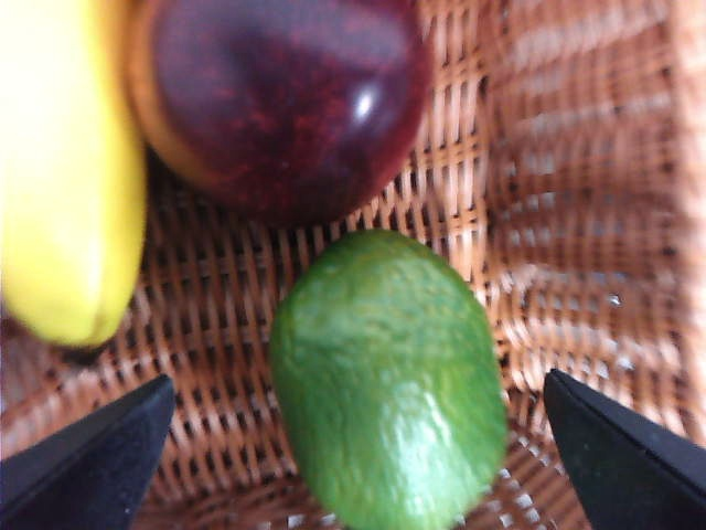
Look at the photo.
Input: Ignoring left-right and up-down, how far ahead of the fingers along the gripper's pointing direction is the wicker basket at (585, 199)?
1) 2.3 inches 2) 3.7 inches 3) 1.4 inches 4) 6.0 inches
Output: 3)
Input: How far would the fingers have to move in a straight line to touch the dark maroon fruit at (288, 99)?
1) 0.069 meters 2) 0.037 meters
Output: 1)
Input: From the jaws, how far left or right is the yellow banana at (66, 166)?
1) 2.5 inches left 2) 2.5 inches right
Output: 1)
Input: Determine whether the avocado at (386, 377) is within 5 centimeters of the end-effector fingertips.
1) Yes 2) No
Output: 1)
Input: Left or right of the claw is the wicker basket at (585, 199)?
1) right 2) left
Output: 1)
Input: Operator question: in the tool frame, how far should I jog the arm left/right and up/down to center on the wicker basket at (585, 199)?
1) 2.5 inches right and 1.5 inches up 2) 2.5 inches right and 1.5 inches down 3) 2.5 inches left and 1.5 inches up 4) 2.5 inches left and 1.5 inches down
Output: 1)
